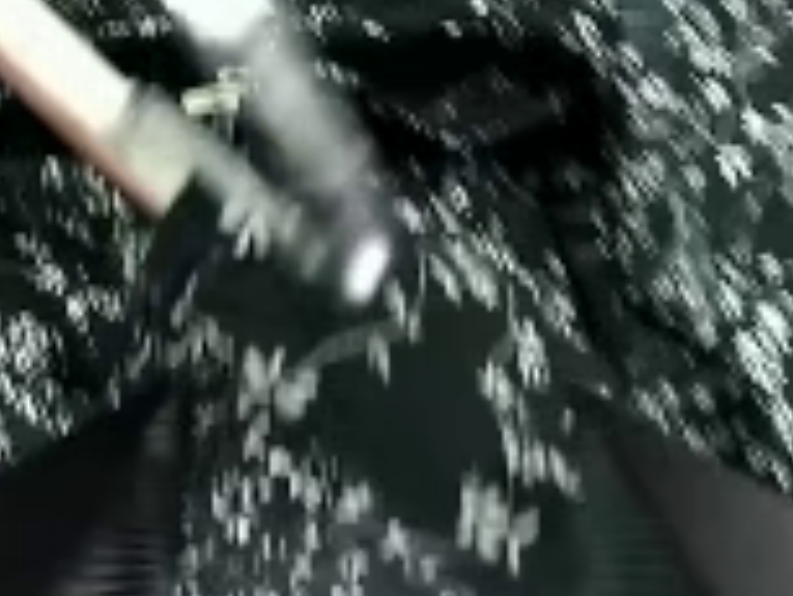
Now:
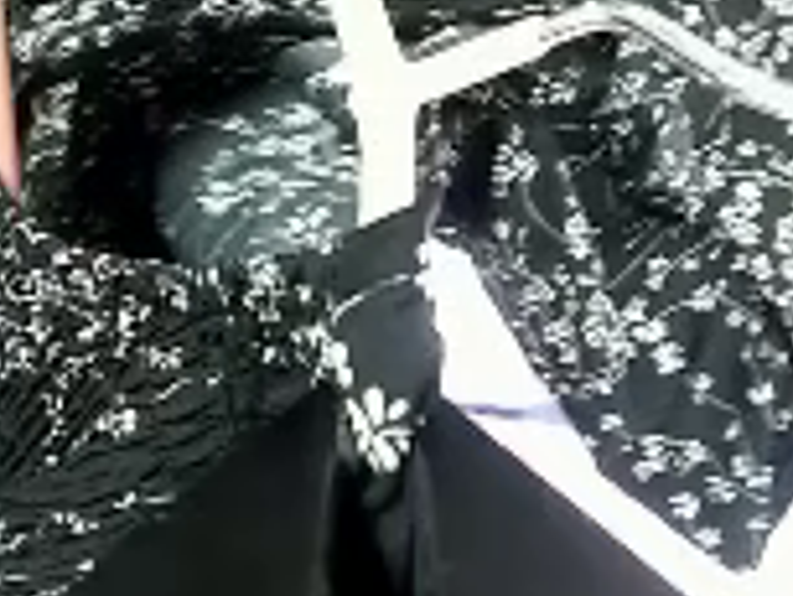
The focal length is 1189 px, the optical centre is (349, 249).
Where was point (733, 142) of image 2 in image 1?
[749, 252]
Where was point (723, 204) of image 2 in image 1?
[730, 327]
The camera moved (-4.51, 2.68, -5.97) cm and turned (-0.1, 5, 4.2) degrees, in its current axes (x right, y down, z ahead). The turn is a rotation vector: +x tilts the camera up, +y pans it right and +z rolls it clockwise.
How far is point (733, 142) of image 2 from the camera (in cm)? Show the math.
Match in image 1: (749, 252)
Lens distortion: small
Without the rotation = (749, 252) rotated by (0.1, -5, -4.2) degrees = (636, 225)
Shift in x = 636 - 733 = -97 px
Pixels from centre = 636 - 349 = 287 px
Depth = (focal length × move right - pixels from centre × move ahead) / shift = (1189 × (-4.51) - 287 × (-5.97)) / (-97) = (-5362.39 - (-1713.39)) / (-97) = -3649 / (-97) = 37.6 cm
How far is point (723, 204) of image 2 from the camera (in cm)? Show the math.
Match in image 1: (730, 327)
Lens distortion: small
Without the rotation = (730, 327) rotated by (0.1, -5, -4.2) degrees = (623, 299)
Shift in x = 623 - 723 = -100 px
Pixels from centre = 623 - 349 = 274 px
Depth = (focal length × move right - pixels from centre × move ahead) / shift = (1189 × (-4.51) - 274 × (-5.97)) / (-100) = (-5362.39 - (-1635.78)) / (-100) = -3726.61 / (-100) = 37.3 cm
